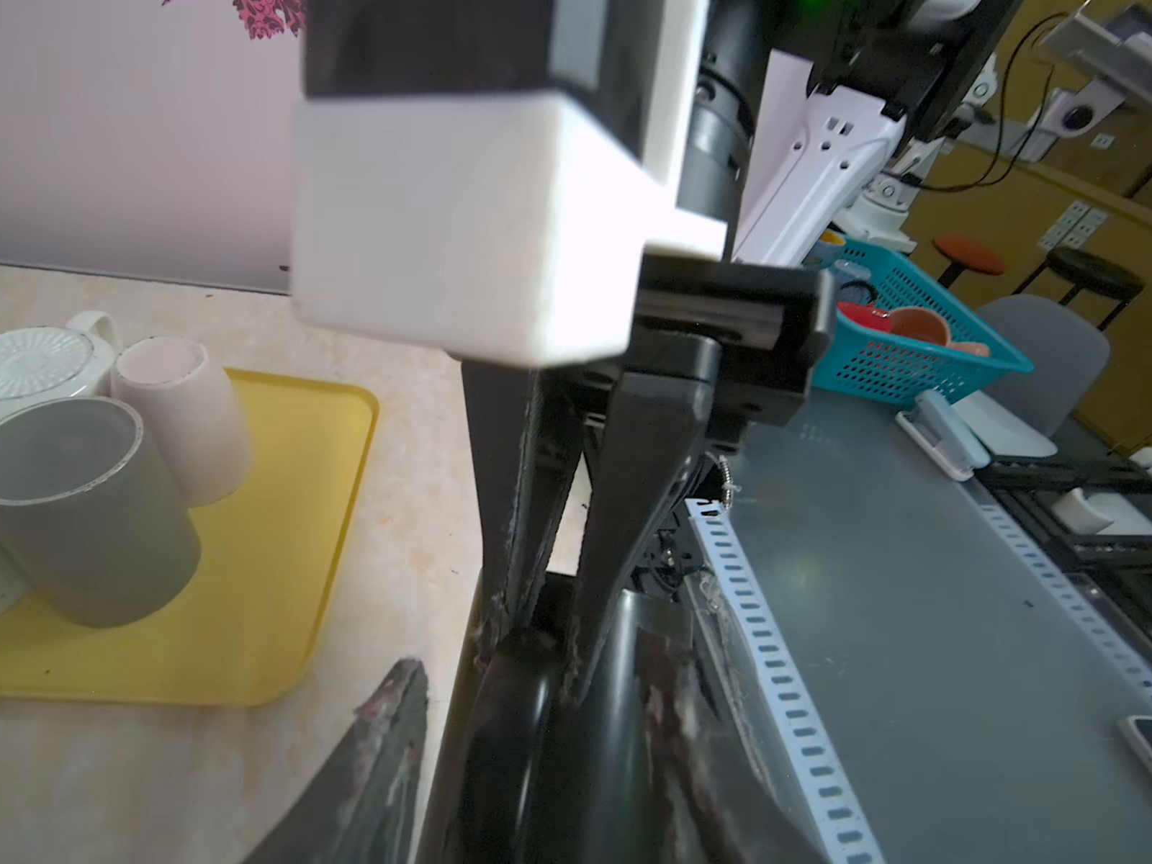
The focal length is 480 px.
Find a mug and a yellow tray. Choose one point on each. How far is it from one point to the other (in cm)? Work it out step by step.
Mug: at (67, 484), depth ~ 24.3 cm
Yellow tray: at (225, 649), depth ~ 30.8 cm
Difference across the image ~ 11.5 cm
Depth difference = 30.8 - 24.3 = 6.5 cm
Total distance = sqrt(difference across the image**2 + depth difference**2) = sqrt(11.5**2 + 6.5**2) = 13.2 cm
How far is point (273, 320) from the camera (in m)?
0.539
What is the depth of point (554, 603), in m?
0.128
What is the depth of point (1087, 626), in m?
0.469
